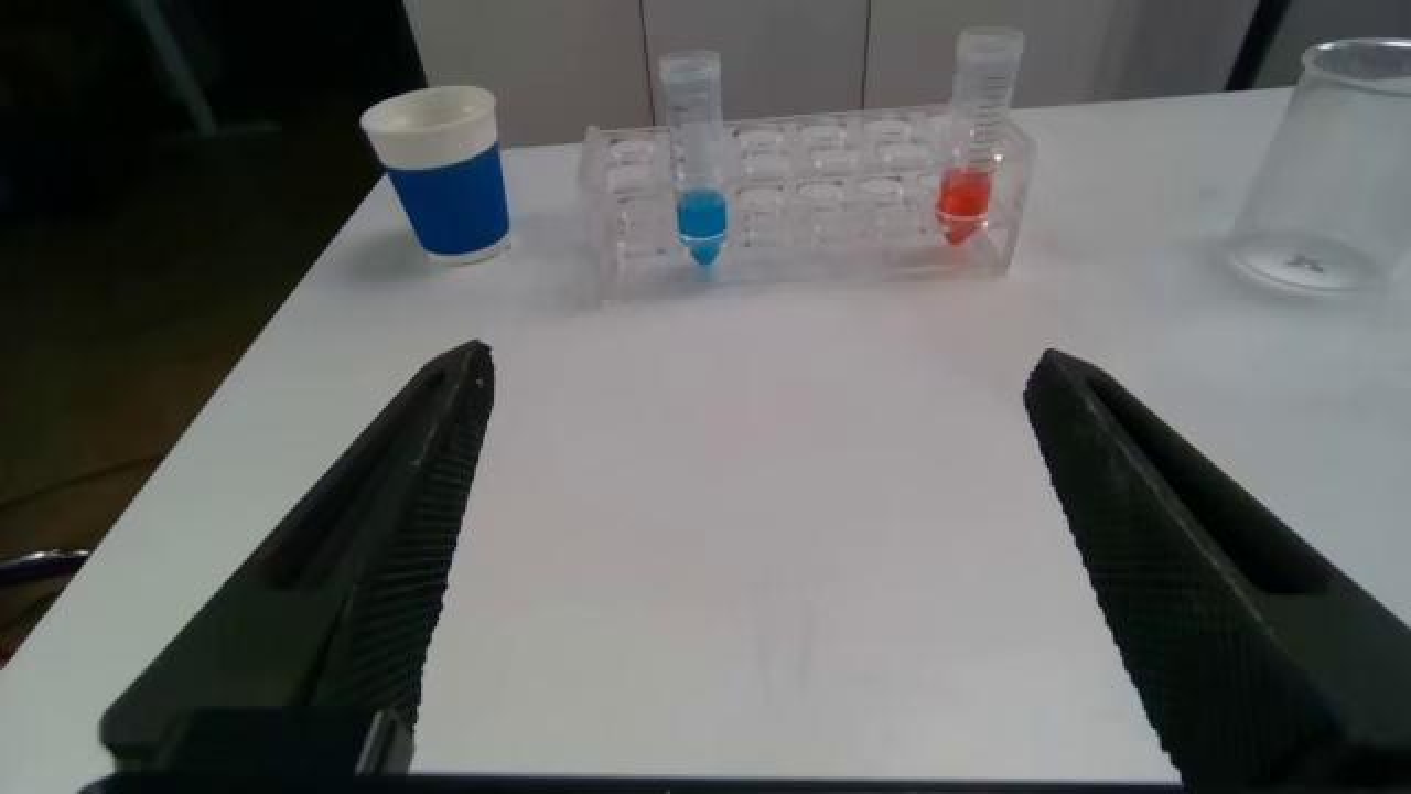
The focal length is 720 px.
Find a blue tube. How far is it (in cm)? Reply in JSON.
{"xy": [695, 164], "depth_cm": 38.3}
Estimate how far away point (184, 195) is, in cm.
244.8
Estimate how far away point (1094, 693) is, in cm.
22.4
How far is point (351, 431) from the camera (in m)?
0.347
